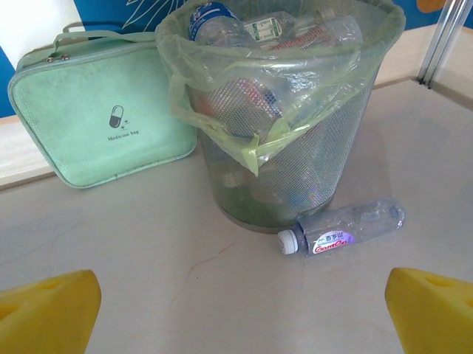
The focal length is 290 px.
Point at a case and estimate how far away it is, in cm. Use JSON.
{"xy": [103, 118], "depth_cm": 46.6}
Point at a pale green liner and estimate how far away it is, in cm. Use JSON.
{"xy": [222, 125], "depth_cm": 29.9}
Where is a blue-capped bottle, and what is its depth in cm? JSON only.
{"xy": [211, 18], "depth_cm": 31.4}
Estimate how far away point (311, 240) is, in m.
0.386
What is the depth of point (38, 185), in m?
0.558
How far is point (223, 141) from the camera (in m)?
0.313
